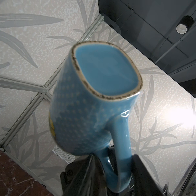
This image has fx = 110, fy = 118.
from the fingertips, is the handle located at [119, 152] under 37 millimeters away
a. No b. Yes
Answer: b.
